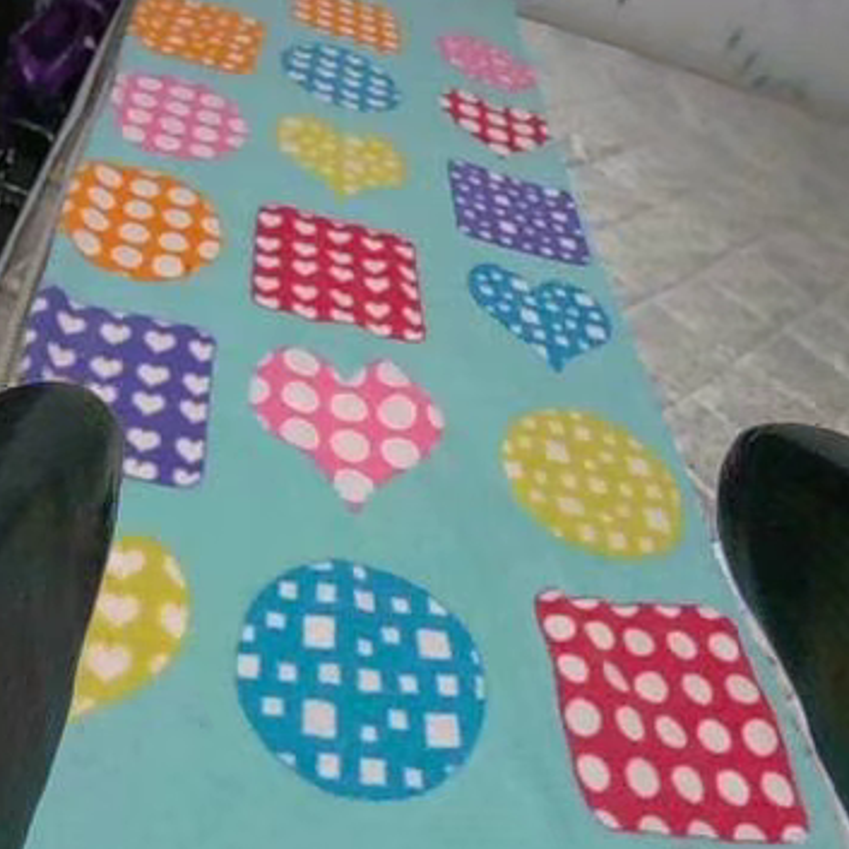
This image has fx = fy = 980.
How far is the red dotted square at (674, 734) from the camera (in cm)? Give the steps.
Physical span ≈ 13.9 cm
Edge pixels: (644, 604), (699, 835)
Span in pixels = √((699 - 644)² + (835 - 604)²) = 237 px
Distance = focal length × physical span / span in pixels = 980 × 13.9 / 237 = 57.5 cm
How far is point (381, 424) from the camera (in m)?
0.65
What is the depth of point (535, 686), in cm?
52.9
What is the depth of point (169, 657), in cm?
47.3
